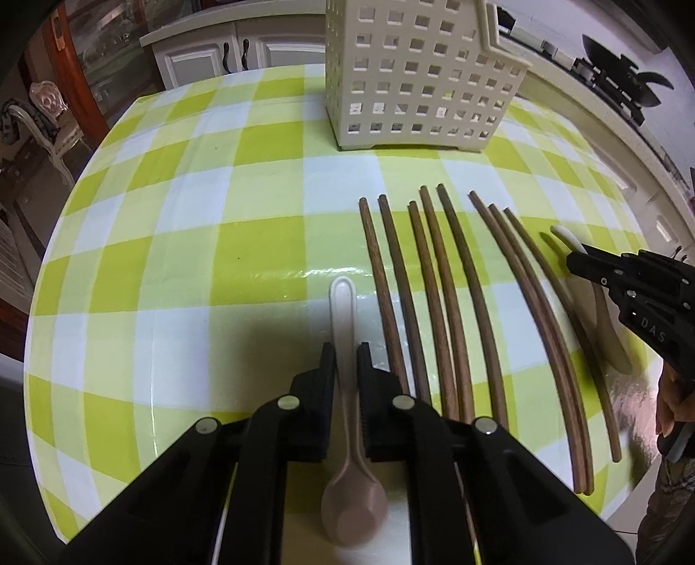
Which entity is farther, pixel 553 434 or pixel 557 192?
pixel 557 192

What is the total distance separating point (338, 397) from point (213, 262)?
106mm

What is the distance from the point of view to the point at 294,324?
0.14 meters

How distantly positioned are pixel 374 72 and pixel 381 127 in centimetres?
4.9

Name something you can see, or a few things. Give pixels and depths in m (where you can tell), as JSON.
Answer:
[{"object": "chair", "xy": [69, 135]}, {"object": "green-and-white checked tablecloth", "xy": [174, 261], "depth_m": 0.147}, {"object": "basket", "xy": [417, 78], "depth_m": 0.136}, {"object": "pale spoon", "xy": [343, 304], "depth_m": 0.143}, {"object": "stove", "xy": [609, 88]}]

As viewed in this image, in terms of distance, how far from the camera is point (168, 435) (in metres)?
0.11

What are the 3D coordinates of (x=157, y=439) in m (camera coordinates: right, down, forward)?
(-0.107, 0.086, 0.104)

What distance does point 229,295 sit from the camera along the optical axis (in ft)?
0.46

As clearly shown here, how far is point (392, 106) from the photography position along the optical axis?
0.518 feet

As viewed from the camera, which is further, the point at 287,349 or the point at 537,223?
the point at 537,223

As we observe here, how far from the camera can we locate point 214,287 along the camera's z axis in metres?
0.14

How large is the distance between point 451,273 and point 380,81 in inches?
5.27

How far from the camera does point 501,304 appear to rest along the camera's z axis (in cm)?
14.9

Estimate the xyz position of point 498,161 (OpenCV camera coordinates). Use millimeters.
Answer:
(146, -120, 209)

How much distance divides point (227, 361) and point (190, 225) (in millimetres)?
98

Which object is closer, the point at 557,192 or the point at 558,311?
the point at 558,311

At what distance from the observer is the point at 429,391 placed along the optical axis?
0.13 meters

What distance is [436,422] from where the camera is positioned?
0.07 meters
